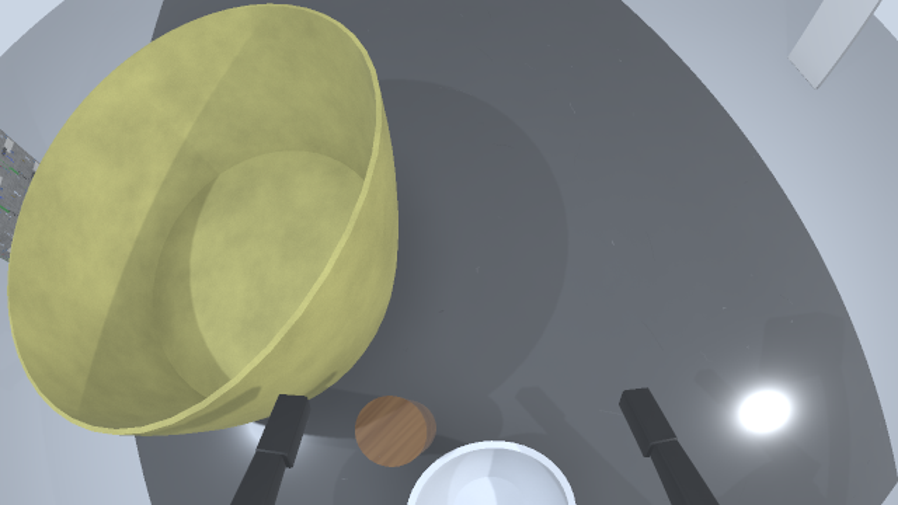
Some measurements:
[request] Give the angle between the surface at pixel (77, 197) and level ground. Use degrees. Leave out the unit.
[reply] 86
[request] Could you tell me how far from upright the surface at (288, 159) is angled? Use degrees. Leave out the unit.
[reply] 90
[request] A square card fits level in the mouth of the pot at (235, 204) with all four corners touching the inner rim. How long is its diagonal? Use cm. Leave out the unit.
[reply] 24.3
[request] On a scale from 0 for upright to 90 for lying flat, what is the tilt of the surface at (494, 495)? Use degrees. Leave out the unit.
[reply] 90
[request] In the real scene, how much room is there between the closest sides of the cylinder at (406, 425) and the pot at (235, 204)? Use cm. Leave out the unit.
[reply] 2.4
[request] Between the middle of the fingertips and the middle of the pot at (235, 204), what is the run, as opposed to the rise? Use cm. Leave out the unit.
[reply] 18.3
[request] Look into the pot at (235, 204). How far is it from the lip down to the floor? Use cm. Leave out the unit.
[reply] 13.6
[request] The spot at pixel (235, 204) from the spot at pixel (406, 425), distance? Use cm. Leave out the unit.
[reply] 23.2
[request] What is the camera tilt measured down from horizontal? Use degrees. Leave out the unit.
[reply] 67
